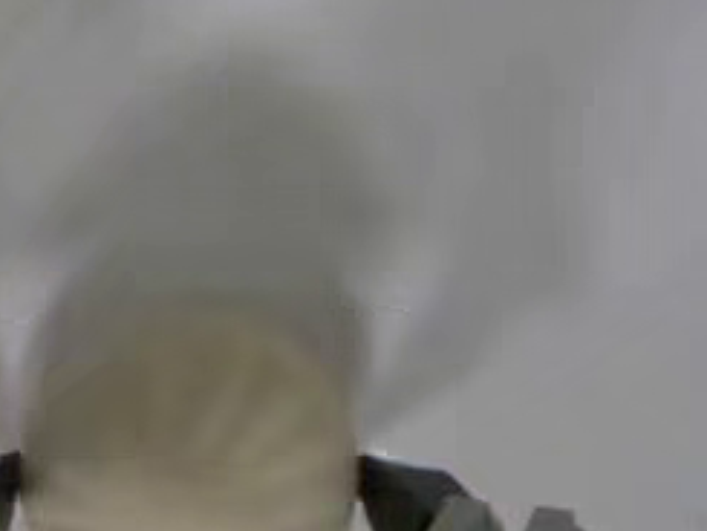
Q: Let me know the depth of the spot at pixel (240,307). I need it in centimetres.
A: 24.1
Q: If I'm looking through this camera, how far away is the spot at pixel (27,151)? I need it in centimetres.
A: 21.8
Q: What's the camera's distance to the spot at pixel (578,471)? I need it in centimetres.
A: 26.0
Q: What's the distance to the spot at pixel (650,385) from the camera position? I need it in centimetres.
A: 26.3
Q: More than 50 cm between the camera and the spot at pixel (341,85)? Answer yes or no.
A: No
